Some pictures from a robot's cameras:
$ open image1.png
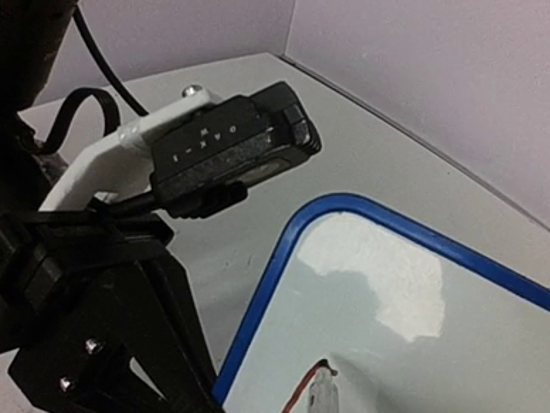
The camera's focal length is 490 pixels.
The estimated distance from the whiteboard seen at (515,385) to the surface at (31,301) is fourteen centimetres.
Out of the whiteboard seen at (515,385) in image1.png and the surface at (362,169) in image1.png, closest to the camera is the whiteboard seen at (515,385) in image1.png.
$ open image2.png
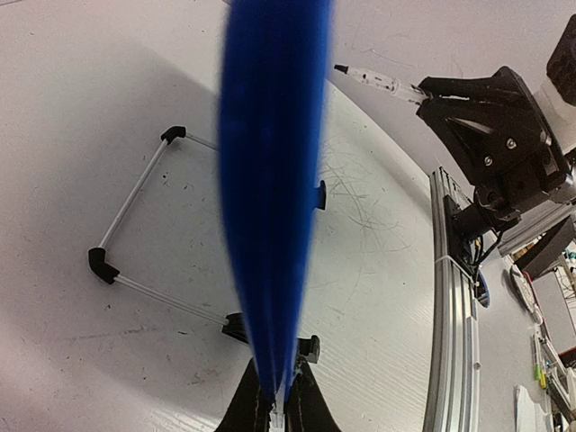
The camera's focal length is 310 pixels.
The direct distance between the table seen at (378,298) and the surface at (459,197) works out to forty-six centimetres.
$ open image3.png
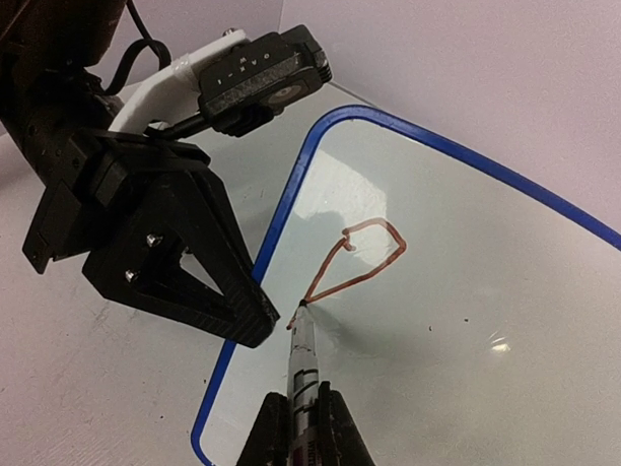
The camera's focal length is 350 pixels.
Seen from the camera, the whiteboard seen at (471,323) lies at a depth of twelve centimetres.
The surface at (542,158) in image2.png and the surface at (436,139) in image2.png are fifty-two centimetres apart.
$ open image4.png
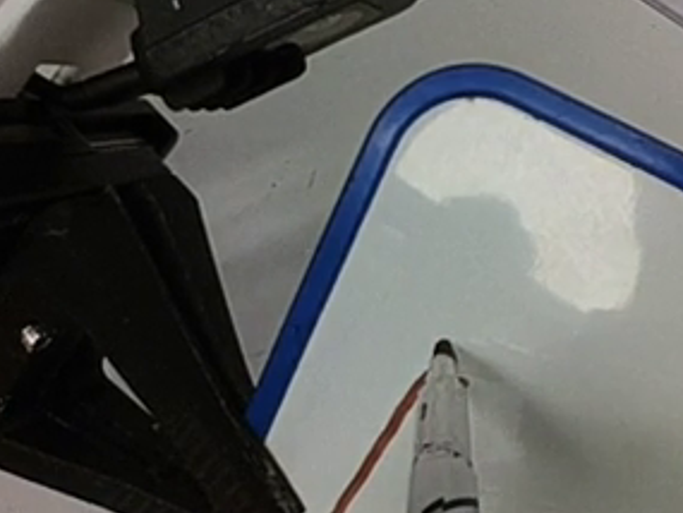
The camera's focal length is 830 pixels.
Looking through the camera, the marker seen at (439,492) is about eleven centimetres away.
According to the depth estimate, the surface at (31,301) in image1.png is thirteen centimetres from the camera.
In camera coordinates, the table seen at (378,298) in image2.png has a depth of thirty-one centimetres.
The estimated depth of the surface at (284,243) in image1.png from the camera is fifteen centimetres.
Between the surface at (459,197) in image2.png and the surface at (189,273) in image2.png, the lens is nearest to the surface at (189,273) in image2.png.
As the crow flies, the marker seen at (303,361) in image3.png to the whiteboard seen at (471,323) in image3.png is seven centimetres.
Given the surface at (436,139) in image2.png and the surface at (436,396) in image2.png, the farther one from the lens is the surface at (436,139) in image2.png.
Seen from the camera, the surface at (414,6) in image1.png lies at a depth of sixty centimetres.
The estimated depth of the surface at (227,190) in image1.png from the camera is sixteen centimetres.
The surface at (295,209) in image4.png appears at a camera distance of thirty-seven centimetres.
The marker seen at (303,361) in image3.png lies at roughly eleven centimetres from the camera.
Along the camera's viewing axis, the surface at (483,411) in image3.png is thirteen centimetres out.
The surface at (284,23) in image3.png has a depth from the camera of sixty-nine centimetres.
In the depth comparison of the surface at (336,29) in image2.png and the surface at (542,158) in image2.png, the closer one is the surface at (542,158) in image2.png.
